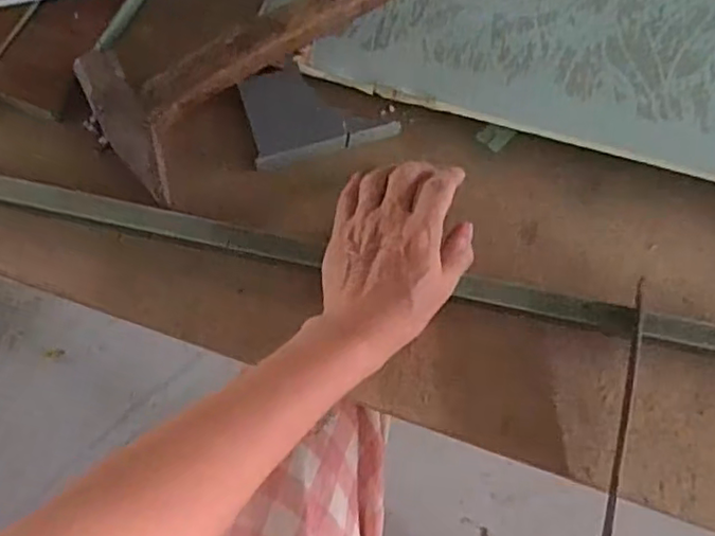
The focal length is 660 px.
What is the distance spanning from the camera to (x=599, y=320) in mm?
441

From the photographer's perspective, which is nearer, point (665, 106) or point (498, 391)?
point (498, 391)

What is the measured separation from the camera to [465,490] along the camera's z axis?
3.180 ft

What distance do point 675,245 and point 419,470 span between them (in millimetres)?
619

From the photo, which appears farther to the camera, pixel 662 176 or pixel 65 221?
pixel 662 176

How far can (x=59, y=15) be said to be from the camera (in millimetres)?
503

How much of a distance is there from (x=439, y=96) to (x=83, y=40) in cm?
27.9

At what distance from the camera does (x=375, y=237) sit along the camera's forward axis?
409mm

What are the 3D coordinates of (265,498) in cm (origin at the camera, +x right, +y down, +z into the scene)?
(-6.1, 15.3, 43.4)

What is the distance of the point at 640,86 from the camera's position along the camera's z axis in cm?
48.7

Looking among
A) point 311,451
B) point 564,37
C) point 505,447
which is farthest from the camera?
point 564,37

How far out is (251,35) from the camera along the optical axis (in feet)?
1.552

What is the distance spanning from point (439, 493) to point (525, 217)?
0.624m

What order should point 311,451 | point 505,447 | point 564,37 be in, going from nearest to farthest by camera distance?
point 505,447 → point 311,451 → point 564,37

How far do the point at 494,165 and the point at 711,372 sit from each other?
0.198 metres

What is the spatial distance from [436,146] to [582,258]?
5.08 inches

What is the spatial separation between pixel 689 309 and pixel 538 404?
13.2 cm

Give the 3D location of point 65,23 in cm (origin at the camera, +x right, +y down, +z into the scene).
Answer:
(-22.7, -19.0, 50.3)

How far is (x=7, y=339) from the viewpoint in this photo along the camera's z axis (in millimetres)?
1022

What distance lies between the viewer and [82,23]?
50.7 centimetres

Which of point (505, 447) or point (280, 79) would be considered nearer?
point (505, 447)

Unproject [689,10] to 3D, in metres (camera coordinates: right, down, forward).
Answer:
(0.256, -0.200, 0.518)

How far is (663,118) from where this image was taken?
1.564 feet
